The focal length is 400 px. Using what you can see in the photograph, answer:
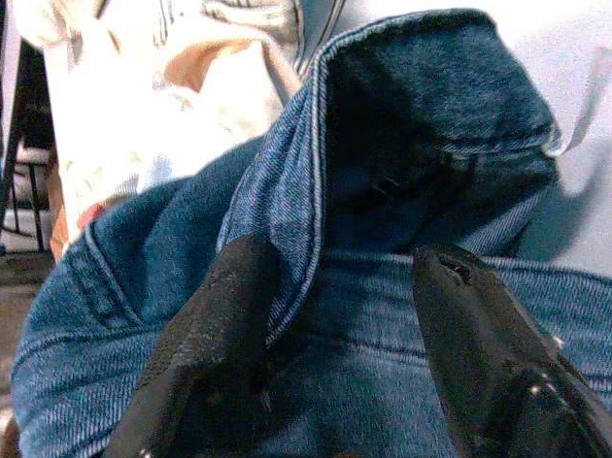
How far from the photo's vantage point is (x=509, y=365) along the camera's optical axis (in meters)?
0.060

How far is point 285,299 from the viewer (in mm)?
100

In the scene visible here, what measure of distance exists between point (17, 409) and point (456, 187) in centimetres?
13.8

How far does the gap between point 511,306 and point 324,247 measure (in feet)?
0.188

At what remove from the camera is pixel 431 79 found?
0.097 m

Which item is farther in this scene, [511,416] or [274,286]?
[274,286]

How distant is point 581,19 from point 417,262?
0.276 feet

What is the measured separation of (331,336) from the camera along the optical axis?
110 mm

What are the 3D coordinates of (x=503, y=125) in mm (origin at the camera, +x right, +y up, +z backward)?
(54, 28, -106)

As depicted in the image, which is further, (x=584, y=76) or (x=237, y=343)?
(x=584, y=76)

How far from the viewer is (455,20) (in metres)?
0.089

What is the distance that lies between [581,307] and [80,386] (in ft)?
0.433

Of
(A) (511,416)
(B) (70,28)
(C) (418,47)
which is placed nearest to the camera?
(A) (511,416)

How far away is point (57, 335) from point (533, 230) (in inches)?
5.69

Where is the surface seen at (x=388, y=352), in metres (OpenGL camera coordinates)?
(0.023, -0.034, -0.108)

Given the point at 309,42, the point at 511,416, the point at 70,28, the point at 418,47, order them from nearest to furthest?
the point at 511,416
the point at 418,47
the point at 309,42
the point at 70,28

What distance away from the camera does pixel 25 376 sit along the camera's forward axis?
0.109 meters

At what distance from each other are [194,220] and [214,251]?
11 mm

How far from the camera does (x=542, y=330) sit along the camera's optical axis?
0.217 feet

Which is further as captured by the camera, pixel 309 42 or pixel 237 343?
pixel 309 42

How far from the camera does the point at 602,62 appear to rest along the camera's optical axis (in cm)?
10.6

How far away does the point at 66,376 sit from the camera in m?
0.104

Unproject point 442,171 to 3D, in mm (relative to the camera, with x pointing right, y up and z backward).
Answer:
(41, 17, -117)
